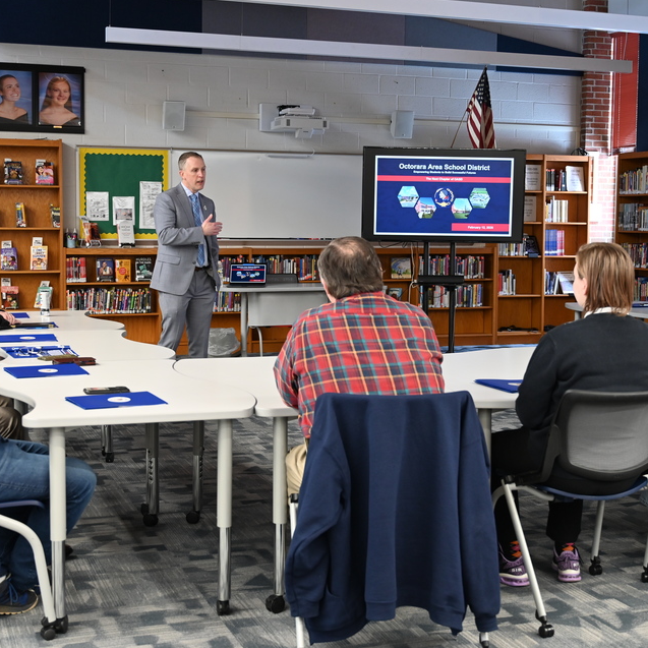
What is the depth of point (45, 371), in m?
4.522
